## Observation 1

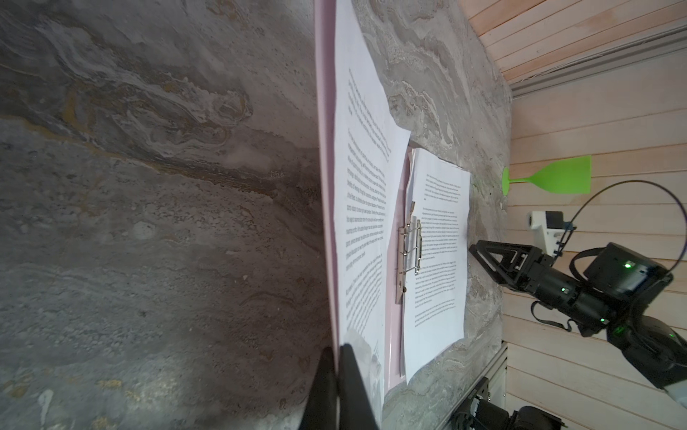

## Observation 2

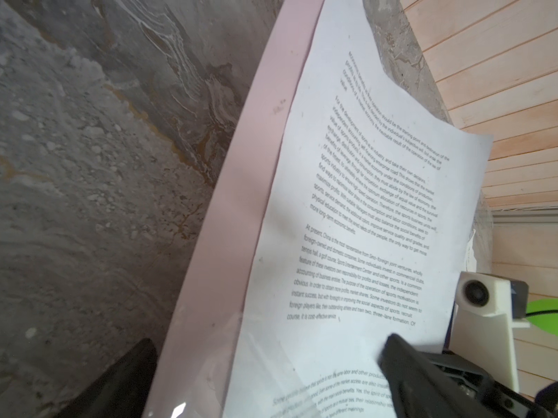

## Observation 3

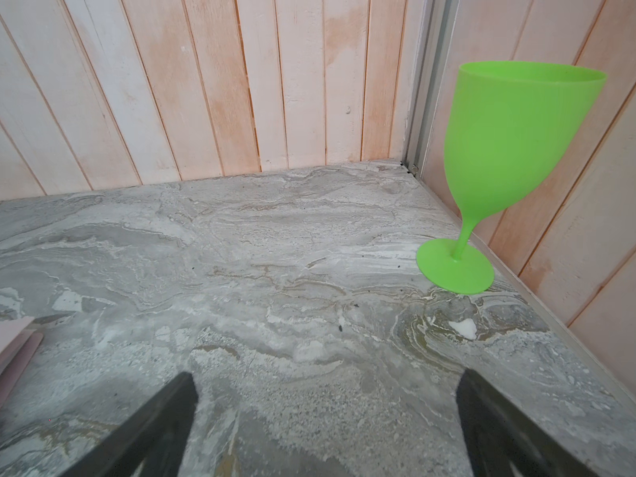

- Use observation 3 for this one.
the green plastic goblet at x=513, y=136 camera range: 0.18 m
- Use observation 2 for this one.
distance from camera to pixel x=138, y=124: 0.11 m
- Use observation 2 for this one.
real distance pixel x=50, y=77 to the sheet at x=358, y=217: 0.17 m
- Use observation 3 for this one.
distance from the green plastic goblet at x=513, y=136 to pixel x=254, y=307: 0.24 m
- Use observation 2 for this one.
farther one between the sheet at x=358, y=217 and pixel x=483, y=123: pixel x=483, y=123
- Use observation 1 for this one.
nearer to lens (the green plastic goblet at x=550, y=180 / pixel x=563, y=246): pixel x=563, y=246
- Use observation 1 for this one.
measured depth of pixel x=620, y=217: 0.60 m
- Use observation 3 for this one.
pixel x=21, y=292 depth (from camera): 0.27 m
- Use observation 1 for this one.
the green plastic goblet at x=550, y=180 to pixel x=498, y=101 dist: 0.23 m
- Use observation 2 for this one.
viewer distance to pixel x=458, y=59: 0.41 m
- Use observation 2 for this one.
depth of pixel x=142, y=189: 0.11 m
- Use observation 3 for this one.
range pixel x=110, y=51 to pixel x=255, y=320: 0.40 m
